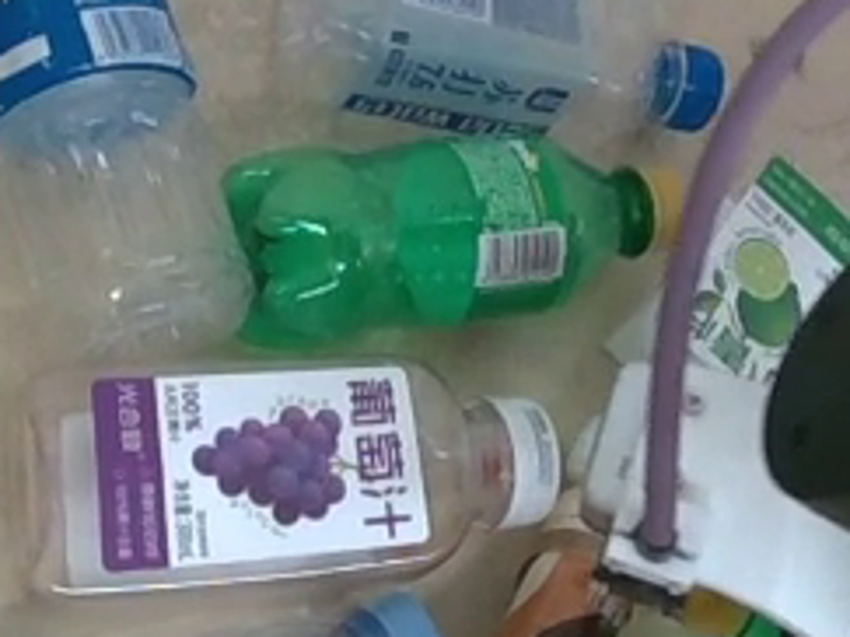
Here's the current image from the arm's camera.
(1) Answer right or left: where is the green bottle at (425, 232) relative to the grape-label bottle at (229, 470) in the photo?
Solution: Right
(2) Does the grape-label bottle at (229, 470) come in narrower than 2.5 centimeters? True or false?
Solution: False
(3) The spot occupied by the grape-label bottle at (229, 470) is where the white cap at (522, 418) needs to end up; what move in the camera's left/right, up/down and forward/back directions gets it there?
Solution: Left by 8.3 centimeters, then down by 0.7 centimeters, then back by 4.3 centimeters
